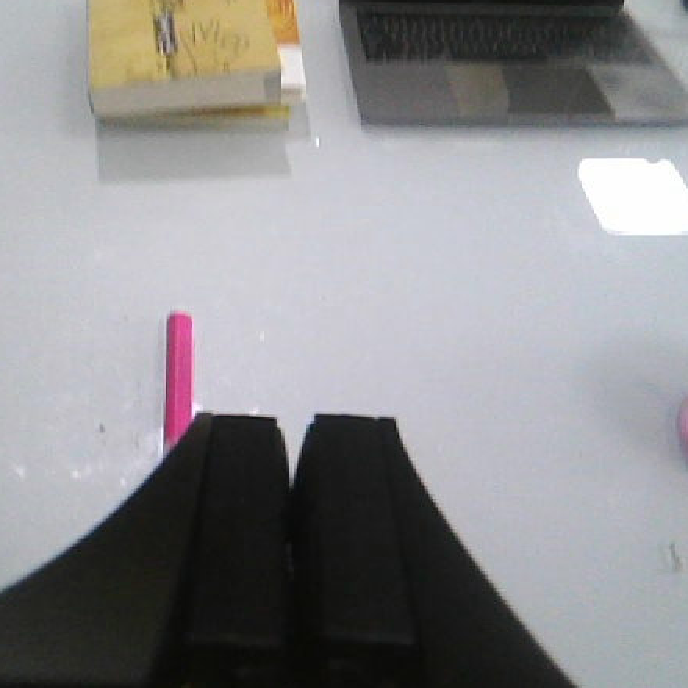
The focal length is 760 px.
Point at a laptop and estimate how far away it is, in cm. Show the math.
Location: (455, 38)
Edges: (344, 39), (646, 39)
Span in the image = 646 - 344 = 302 px
Physical span: about 28.9 cm
Depth = focal length * physical span / span in the image = 760 * 28.9 / 302 = 72.7 cm
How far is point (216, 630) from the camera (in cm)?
7.3
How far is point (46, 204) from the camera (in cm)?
56.4
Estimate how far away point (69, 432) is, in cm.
43.7
